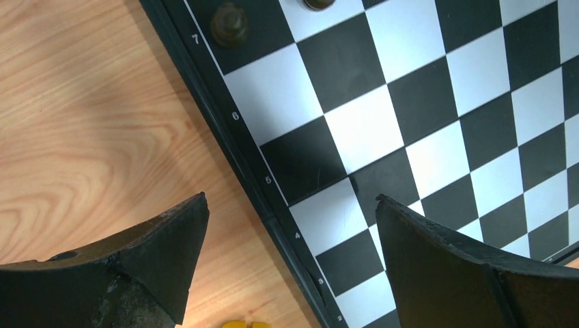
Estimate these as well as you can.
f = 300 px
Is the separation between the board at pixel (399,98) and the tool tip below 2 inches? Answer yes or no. No.
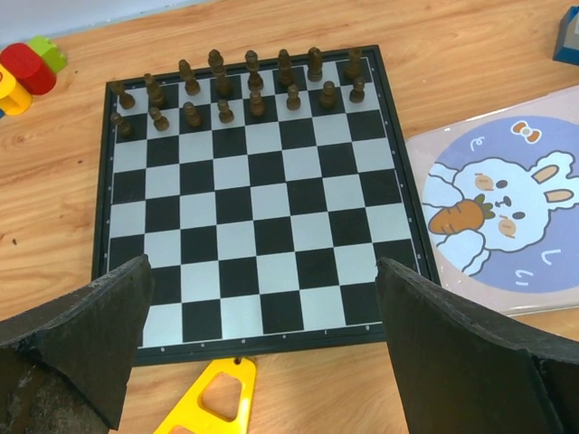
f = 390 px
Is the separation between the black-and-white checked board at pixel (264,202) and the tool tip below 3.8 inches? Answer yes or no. No.
